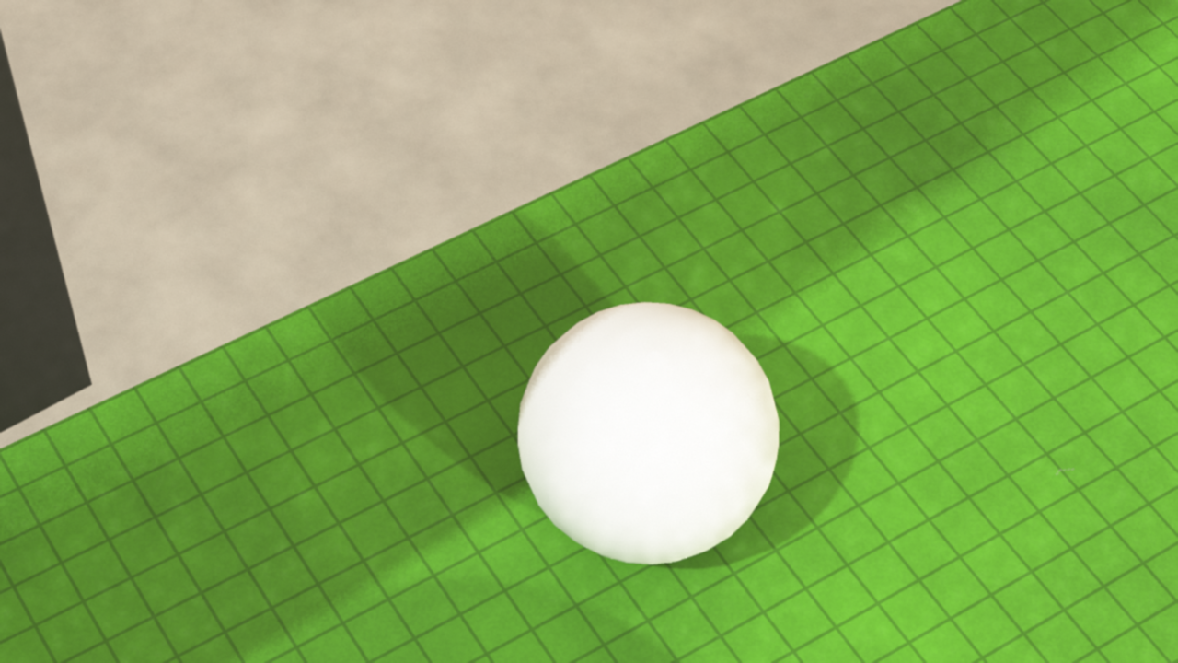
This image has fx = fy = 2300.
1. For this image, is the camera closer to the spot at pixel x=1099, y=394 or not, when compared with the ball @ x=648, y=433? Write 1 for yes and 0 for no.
0
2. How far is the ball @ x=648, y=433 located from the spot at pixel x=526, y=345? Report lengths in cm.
7.0 centimetres
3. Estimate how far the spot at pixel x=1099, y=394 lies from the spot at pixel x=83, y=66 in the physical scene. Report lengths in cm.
107.7 centimetres
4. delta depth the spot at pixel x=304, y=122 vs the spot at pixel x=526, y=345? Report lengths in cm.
95.0 centimetres
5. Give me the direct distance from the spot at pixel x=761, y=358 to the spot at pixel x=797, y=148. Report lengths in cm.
5.7 centimetres
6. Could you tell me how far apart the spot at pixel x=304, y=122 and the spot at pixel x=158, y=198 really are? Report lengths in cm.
10.3 centimetres
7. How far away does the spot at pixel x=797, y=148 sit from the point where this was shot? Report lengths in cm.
49.5 centimetres
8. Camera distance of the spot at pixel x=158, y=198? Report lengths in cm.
137.4 centimetres
